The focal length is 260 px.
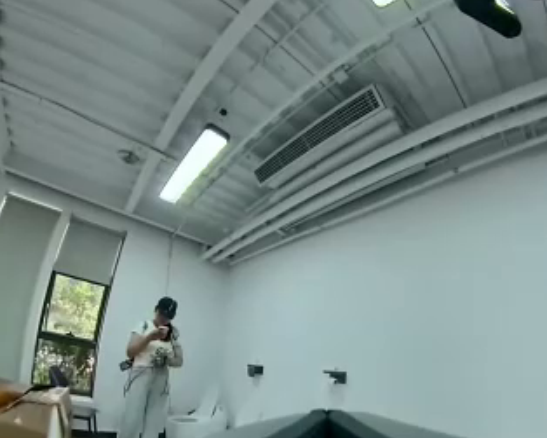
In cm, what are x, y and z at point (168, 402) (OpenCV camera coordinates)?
(-100.0, 153.7, 193.1)

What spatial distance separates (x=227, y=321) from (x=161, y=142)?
239.0cm

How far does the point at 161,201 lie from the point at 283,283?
1842mm

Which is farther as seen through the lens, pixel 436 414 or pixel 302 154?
pixel 302 154

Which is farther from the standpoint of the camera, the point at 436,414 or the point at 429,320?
the point at 429,320

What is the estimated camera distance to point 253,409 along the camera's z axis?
6.479ft

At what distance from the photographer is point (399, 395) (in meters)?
1.31

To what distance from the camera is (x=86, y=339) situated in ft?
8.91

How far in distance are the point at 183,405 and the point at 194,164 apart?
282.2 cm

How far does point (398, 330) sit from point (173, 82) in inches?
92.29

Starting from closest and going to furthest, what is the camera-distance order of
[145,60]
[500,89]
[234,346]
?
[500,89] < [145,60] < [234,346]

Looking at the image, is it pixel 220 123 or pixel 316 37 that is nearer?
pixel 316 37

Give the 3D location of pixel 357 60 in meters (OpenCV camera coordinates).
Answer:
(0.473, -0.994, 1.510)

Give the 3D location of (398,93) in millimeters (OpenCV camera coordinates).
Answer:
(798, -887, 1643)

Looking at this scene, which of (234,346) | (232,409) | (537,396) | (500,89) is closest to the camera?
(537,396)

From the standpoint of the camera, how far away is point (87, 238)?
3.12 meters

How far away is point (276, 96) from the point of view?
1868 millimetres

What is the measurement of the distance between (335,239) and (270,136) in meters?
1.06

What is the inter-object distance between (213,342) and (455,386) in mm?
3025

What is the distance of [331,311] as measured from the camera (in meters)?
2.07

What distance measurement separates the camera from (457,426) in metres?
0.94

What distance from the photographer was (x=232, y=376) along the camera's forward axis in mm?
2850

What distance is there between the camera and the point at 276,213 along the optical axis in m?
2.51
